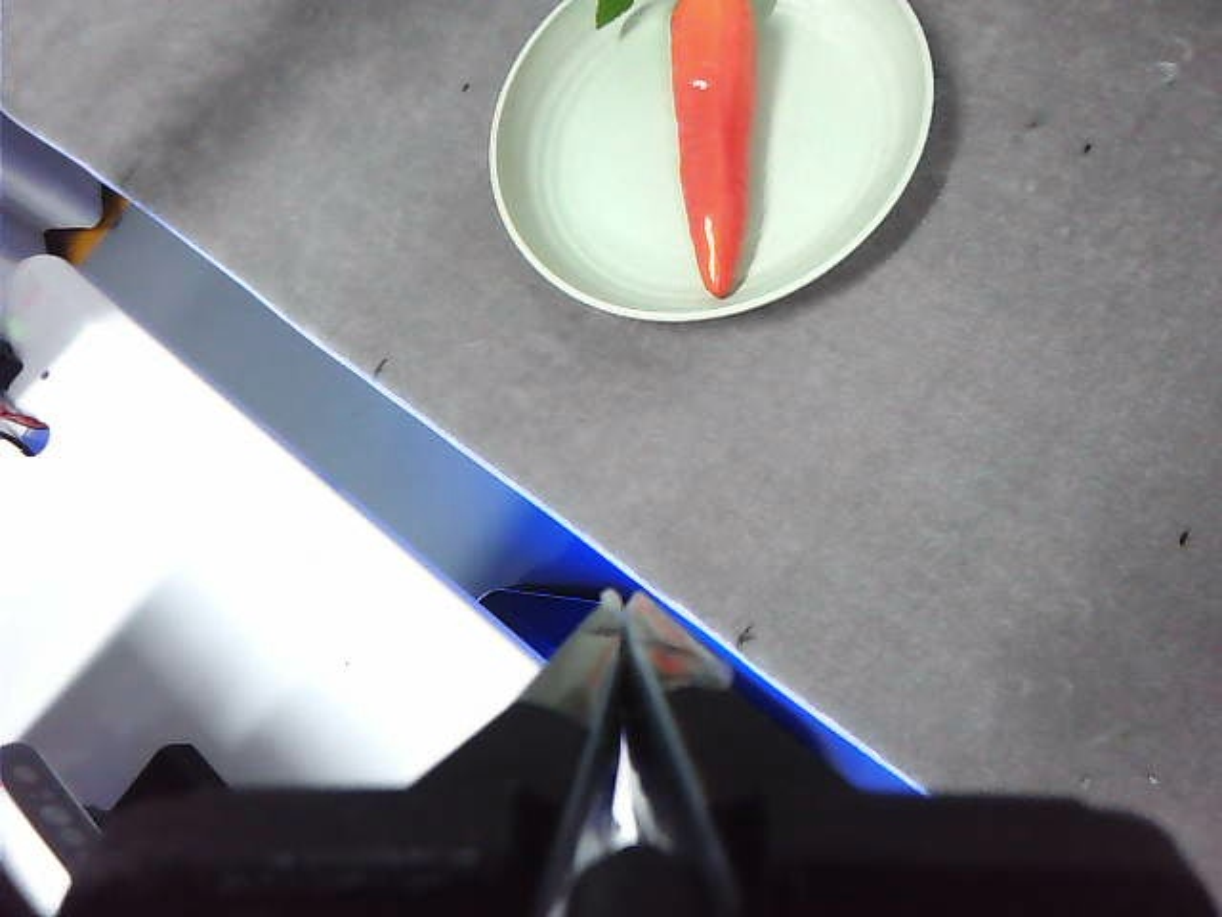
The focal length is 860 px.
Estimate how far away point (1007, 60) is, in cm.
37.7
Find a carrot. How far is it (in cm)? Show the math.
Position in the image: (711, 29)
Endpoints: (680, 149), (749, 149)
Size in pixels = 749 - 680 = 69 px
True size: about 3.0 cm
Depth = focal length * true size / size in pixels = 860 * 3.0 / 69 = 37.4 cm
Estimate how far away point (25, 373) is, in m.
0.490
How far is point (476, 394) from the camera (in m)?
0.401
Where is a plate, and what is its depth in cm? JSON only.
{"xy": [583, 157], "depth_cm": 42.0}
